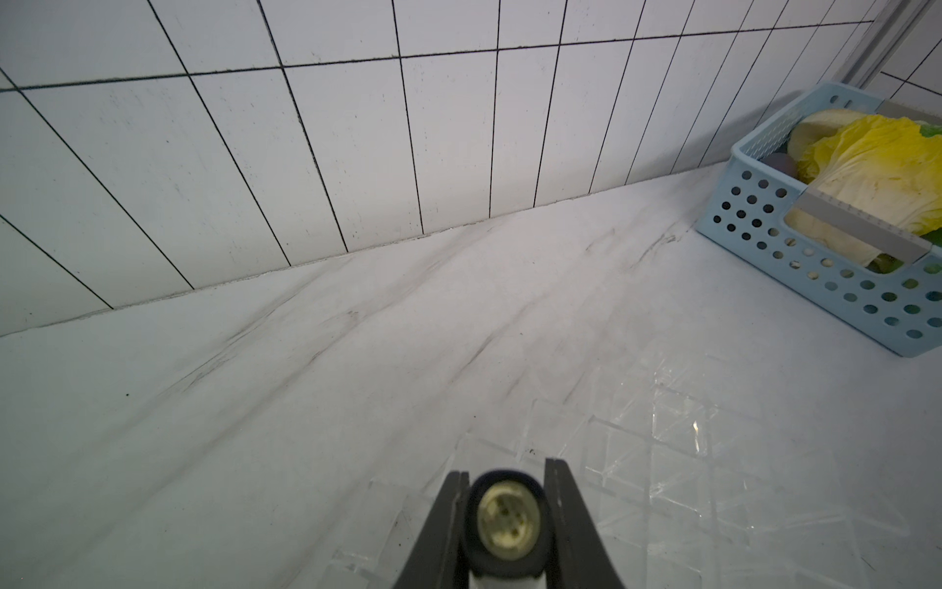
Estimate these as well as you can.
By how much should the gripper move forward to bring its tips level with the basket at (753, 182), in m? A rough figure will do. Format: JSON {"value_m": 0.23}
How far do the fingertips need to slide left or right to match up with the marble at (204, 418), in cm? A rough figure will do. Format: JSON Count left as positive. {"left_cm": 18}
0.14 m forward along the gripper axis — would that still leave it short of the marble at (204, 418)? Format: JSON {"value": false}
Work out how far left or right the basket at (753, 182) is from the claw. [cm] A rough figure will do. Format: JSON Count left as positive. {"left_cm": -23}
